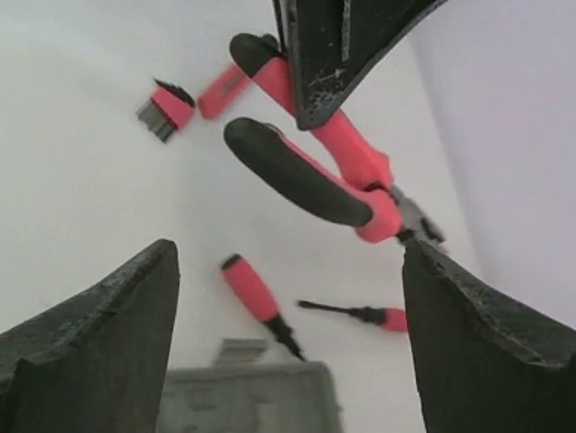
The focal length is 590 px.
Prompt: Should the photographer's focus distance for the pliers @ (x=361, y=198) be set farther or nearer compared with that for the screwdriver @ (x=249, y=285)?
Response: Nearer

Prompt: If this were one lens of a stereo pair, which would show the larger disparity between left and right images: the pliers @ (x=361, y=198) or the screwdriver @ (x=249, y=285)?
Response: The pliers

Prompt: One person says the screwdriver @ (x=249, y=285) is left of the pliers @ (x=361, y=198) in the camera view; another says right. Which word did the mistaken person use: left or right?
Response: Right

